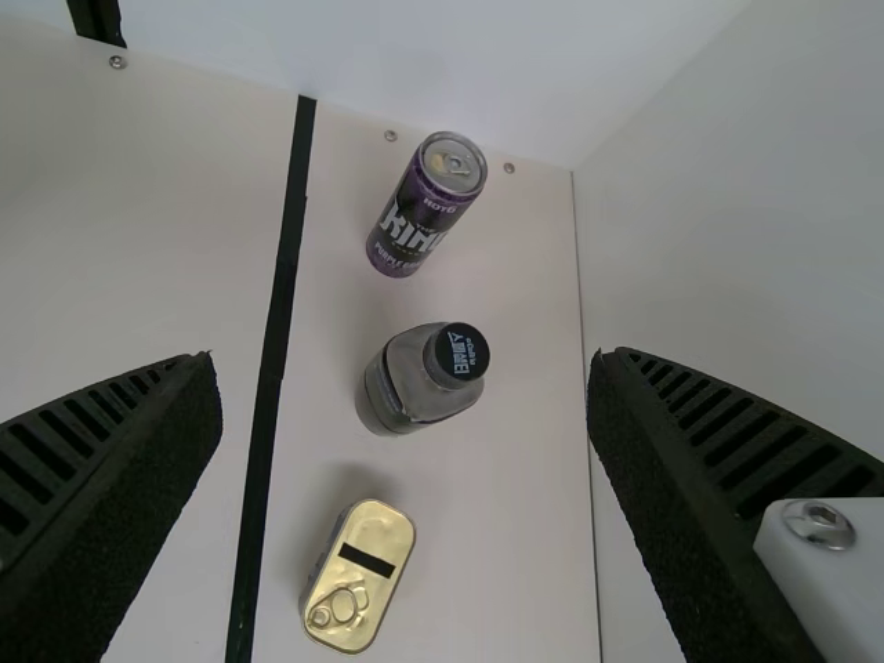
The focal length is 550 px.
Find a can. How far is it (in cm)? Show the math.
Position in the image: (446, 173)
Edges: (396, 187), (453, 224)
Size in pixels = sqrt((453 - 396)^2 + (224 - 187)^2) = 68 px
Physical size: about 5.2 cm
Distance = focal length * physical size / size in pixels = 550 * 5.2 / 68 = 42.1 cm
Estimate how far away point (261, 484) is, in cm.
42.4
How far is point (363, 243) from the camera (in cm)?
52.1
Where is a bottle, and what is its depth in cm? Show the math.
Position in the image: (424, 379)
Edges: (405, 333), (439, 420)
Size in pixels = sqrt((439 - 405)^2 + (420 - 333)^2) = 93 px
Physical size: about 6.3 cm
Distance = focal length * physical size / size in pixels = 550 * 6.3 / 93 = 37.3 cm
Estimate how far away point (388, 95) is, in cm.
54.7
